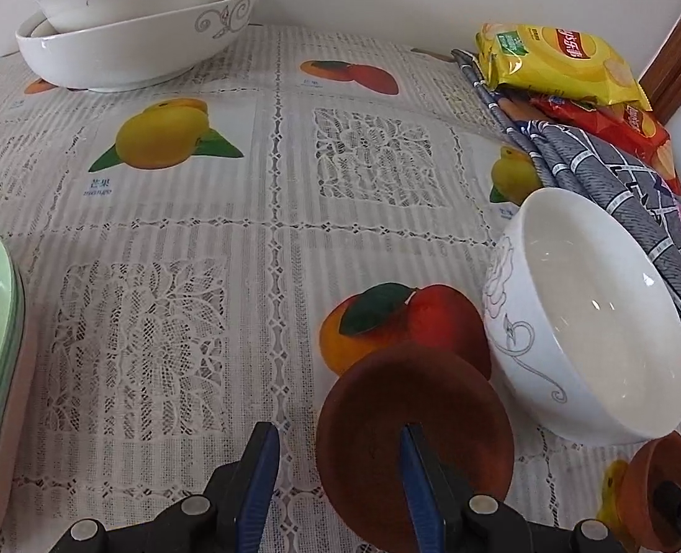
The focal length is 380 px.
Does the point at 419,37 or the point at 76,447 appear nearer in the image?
the point at 76,447

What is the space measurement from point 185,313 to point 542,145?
0.276m

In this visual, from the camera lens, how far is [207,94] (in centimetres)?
23.1

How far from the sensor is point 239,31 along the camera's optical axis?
238mm

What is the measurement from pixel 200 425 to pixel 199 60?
239 mm

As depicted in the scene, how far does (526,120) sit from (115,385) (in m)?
0.372

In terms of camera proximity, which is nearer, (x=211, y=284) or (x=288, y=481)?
(x=288, y=481)

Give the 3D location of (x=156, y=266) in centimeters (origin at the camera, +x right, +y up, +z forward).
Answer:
(-8.2, 0.7, 15.6)

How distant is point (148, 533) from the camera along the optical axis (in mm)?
61

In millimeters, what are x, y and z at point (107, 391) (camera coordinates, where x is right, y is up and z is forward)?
(-91, -41, 123)

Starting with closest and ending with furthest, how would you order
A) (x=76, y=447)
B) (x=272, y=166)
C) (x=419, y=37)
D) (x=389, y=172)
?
(x=76, y=447) < (x=272, y=166) < (x=389, y=172) < (x=419, y=37)

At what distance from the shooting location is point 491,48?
0.321m

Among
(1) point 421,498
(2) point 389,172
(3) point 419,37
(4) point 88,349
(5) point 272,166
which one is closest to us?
(1) point 421,498

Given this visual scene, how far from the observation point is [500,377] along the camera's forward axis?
16.5 cm

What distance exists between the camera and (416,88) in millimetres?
308

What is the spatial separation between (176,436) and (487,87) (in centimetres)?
39.5

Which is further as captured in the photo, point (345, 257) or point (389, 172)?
point (389, 172)

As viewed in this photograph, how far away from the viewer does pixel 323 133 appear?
229 millimetres

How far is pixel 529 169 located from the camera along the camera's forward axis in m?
0.267

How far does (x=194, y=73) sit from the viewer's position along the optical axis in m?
0.251

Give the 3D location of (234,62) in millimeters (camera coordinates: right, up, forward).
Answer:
(-84, 178, 270)

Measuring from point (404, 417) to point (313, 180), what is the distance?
0.135 meters

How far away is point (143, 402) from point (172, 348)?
24mm
